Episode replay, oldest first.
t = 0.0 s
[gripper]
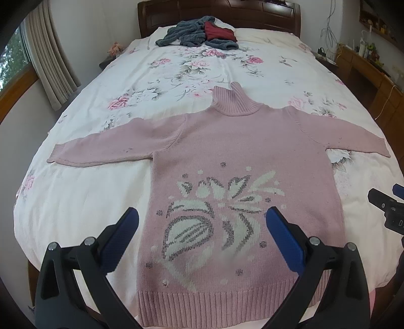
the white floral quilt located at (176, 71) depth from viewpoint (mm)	629
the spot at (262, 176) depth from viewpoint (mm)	307
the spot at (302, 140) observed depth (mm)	350
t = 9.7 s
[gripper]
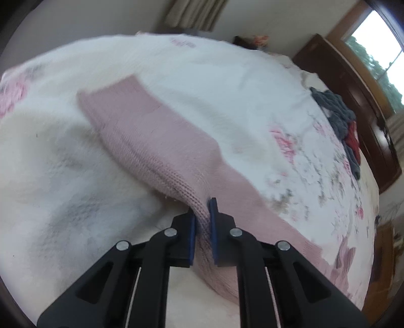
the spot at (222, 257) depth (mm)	64
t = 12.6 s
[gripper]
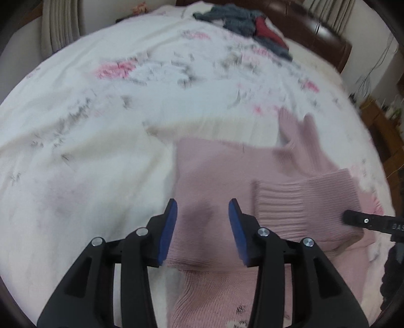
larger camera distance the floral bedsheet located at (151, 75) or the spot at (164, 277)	floral bedsheet located at (151, 75)
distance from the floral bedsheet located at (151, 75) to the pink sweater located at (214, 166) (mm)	230
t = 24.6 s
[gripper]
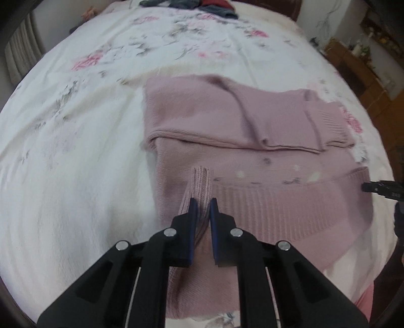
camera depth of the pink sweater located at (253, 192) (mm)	163
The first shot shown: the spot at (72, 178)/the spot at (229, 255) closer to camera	spot at (229, 255)
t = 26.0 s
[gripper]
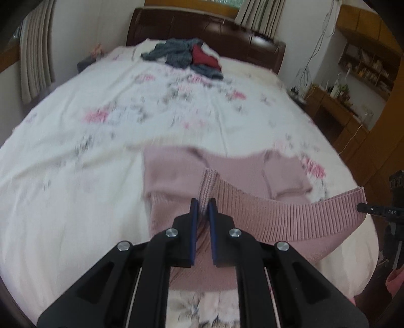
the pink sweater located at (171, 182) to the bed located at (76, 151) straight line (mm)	265
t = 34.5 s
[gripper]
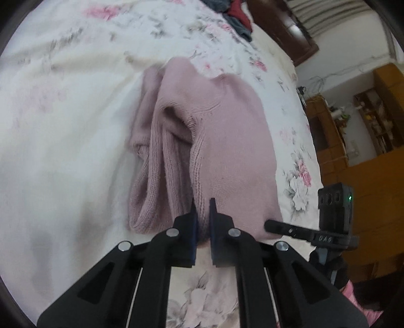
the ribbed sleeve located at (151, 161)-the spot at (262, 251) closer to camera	spot at (262, 251)
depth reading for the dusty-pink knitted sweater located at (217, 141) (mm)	182
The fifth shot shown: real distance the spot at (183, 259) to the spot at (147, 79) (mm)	835
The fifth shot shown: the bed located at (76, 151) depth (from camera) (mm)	292
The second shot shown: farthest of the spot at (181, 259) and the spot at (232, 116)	spot at (232, 116)
